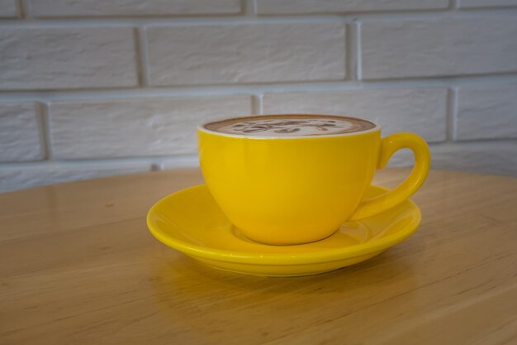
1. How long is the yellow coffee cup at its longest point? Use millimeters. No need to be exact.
Looks like 124 mm.
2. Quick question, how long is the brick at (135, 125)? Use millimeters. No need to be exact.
Roughly 187 mm at its longest.
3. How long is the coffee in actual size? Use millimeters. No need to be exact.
Maybe 102 mm.
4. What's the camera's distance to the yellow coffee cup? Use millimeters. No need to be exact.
The yellow coffee cup sits about 416 mm away.
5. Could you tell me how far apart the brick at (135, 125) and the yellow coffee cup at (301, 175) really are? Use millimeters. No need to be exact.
I get 342 mm.
